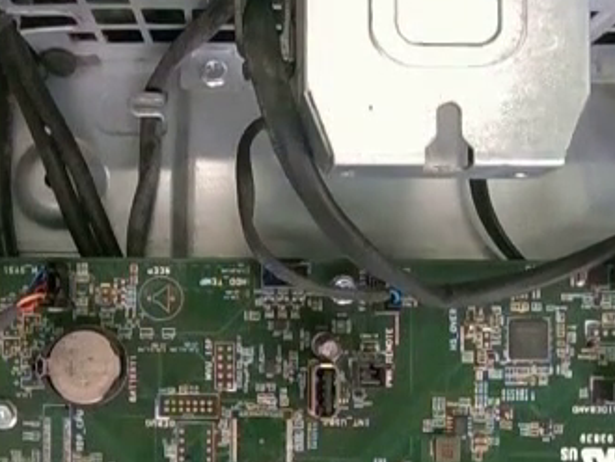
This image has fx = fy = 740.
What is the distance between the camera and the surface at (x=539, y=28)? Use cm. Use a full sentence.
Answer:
The distance between the lens and the surface at (x=539, y=28) is 13.2 centimetres.
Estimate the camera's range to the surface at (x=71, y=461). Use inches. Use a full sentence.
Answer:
Looking through the camera, the surface at (x=71, y=461) is about 7.7 inches away.
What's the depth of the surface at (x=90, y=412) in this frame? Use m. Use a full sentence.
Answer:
The surface at (x=90, y=412) sits 0.198 metres from the camera.
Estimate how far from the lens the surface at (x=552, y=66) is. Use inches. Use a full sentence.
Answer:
From the viewpoint of this photo, the surface at (x=552, y=66) is 5.2 inches away.
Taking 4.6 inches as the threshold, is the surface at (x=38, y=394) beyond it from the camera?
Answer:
Yes
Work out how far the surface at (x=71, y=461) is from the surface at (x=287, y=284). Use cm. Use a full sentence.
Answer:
The actual distance between the surface at (x=71, y=461) and the surface at (x=287, y=284) is close to 7.8 centimetres.
